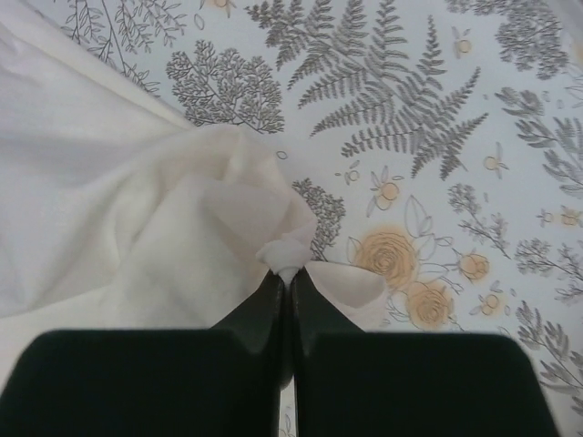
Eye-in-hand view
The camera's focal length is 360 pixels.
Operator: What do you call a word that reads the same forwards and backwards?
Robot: A palindrome
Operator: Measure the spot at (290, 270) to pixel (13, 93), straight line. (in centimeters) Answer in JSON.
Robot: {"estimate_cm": 19.4}
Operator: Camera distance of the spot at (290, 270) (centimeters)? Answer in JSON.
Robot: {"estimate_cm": 13.1}
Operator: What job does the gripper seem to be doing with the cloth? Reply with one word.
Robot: Folding
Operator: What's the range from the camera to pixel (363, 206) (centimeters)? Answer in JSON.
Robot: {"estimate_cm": 21.8}
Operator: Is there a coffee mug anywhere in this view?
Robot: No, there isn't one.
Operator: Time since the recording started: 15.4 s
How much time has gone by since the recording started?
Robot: 15.4 seconds
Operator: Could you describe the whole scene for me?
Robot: A dark gripper is pinching a piece of plain white or cream fabric. The fabric lies in soft folds over a pale surface printed with grey ferns, leafy sprigs and yellowish flowers.
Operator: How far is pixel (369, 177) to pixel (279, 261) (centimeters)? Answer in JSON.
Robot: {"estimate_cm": 10.6}
